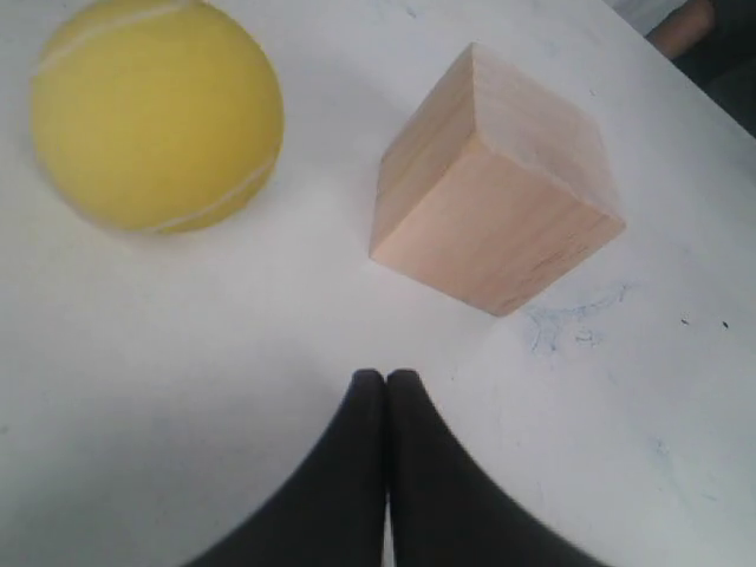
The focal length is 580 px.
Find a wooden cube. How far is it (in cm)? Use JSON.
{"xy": [497, 195], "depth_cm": 17.5}
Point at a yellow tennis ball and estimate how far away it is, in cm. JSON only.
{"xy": [158, 106], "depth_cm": 13.3}
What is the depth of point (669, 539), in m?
0.20
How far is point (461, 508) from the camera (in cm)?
7.0
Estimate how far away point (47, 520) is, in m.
0.11
